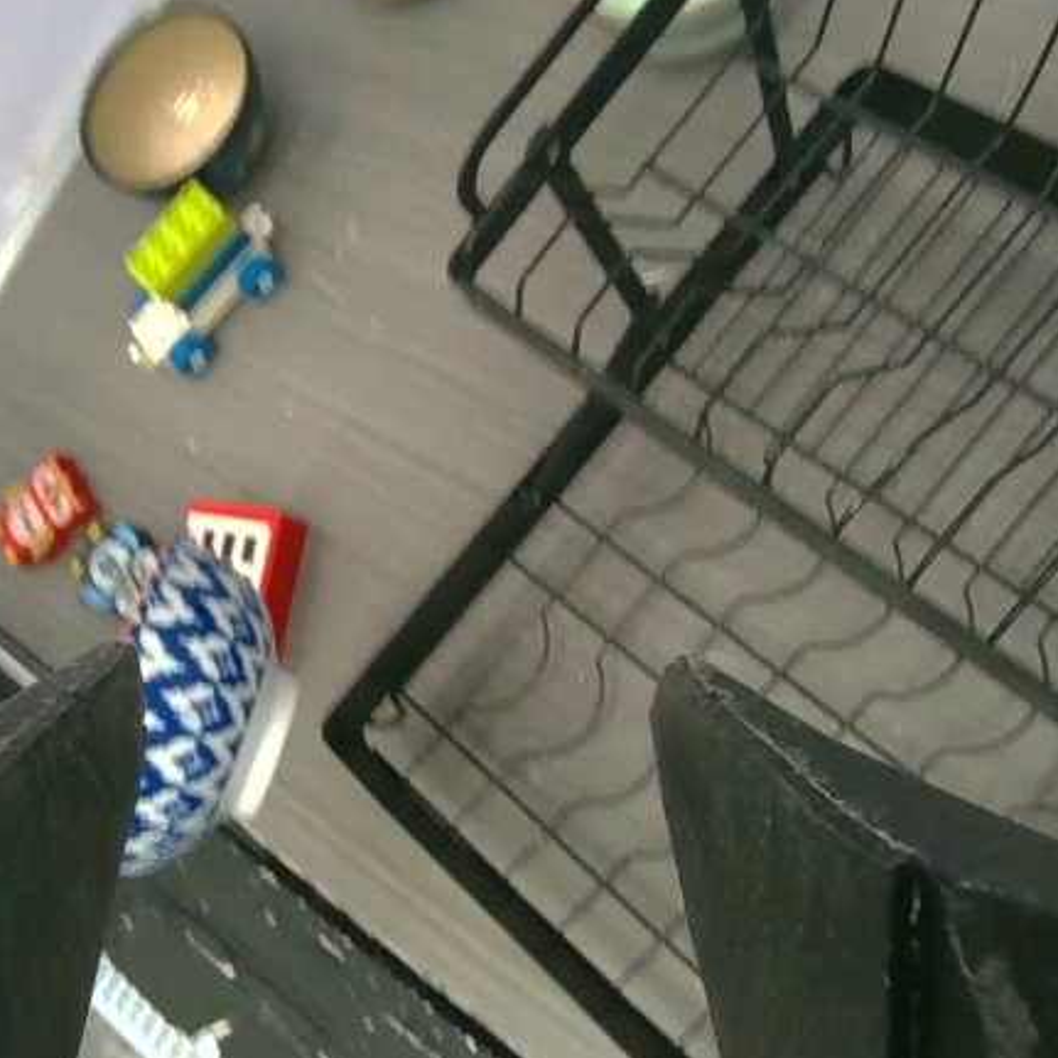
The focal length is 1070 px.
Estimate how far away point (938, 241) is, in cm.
50.7
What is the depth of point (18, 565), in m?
0.702
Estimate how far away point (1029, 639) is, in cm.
44.9
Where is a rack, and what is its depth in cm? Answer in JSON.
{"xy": [931, 482], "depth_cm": 47.7}
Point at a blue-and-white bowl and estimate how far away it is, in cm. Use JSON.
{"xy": [217, 686], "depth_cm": 31.5}
